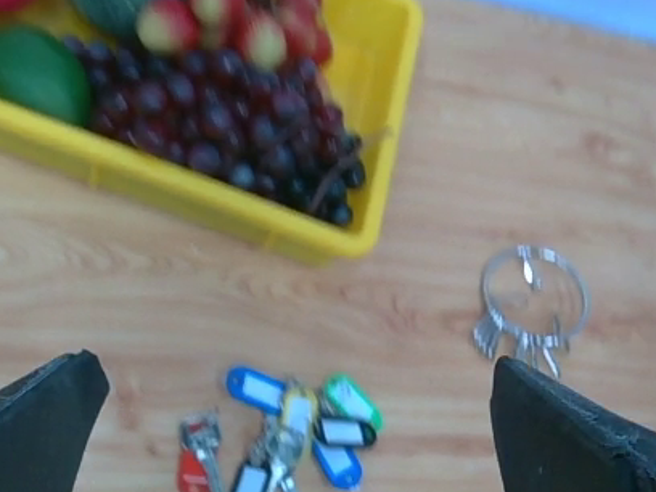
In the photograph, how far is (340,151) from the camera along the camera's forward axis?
47.2cm

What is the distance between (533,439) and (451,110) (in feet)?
1.730

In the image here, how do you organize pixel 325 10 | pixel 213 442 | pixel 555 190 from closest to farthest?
pixel 213 442 → pixel 325 10 → pixel 555 190

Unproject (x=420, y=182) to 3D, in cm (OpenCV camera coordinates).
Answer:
(7.4, -5.1, 57.3)

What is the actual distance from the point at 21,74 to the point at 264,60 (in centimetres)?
15.3

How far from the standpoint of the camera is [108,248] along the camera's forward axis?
45.6cm

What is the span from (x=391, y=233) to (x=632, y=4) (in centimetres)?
42.0

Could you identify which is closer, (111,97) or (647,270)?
(111,97)

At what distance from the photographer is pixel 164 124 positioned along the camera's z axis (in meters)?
0.416

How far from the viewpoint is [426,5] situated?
67.3 centimetres

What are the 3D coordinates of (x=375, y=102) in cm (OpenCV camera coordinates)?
(3.6, -11.2, 55.6)

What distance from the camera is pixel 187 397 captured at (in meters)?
0.430

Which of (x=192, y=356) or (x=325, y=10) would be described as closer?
(x=192, y=356)

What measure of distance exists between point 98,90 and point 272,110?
12.0 centimetres

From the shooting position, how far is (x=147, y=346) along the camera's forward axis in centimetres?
43.5

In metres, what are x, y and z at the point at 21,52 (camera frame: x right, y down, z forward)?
(-0.190, -0.120, 0.428)

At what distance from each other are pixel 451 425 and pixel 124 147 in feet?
0.945

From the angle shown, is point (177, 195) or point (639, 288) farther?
point (639, 288)

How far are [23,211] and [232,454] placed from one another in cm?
20.8

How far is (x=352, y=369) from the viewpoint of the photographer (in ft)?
1.568

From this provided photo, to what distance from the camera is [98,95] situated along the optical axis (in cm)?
45.1

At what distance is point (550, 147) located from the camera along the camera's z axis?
645 mm

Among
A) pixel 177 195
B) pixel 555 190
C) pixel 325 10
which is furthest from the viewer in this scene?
pixel 555 190
